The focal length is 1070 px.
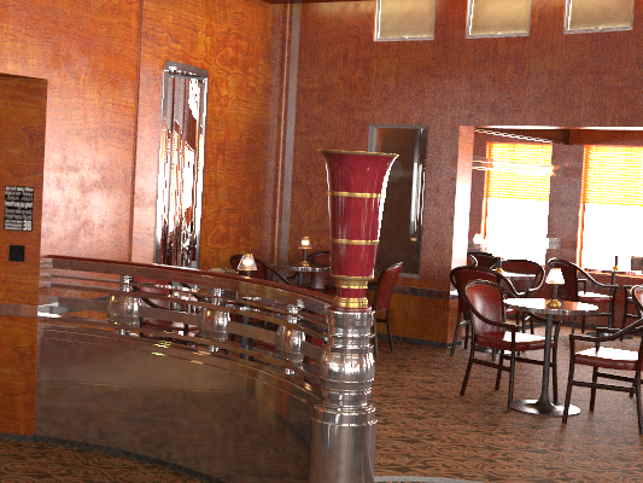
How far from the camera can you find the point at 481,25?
9603 mm

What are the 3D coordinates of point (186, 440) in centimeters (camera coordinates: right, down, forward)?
(-84, 124, 673)

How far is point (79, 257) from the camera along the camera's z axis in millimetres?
7280

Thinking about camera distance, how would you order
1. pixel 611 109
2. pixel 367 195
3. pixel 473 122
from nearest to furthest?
pixel 367 195 < pixel 611 109 < pixel 473 122

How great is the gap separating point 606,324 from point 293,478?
6.86 m

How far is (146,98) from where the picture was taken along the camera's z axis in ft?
27.2

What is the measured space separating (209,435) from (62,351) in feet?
4.42

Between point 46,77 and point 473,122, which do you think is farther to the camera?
point 473,122

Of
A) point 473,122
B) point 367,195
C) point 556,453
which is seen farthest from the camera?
point 473,122

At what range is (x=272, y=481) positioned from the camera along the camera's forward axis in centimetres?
600

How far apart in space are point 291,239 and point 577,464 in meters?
5.35

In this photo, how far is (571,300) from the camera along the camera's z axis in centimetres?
1087

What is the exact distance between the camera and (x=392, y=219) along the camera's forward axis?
10217 mm

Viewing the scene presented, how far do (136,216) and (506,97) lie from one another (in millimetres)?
3430

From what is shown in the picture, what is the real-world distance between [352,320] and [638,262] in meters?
6.68

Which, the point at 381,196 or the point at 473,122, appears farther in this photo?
the point at 473,122

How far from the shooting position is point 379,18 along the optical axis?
10.2 m

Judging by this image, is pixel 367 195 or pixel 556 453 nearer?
pixel 367 195

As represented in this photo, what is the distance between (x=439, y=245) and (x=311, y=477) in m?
4.91

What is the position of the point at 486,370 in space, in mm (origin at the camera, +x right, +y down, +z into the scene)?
(1360, 1056, 8762)

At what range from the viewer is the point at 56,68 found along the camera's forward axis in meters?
7.29

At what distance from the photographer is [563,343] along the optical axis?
34.6 ft

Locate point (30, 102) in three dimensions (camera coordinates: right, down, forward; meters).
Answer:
(-1.95, -0.93, 7.24)
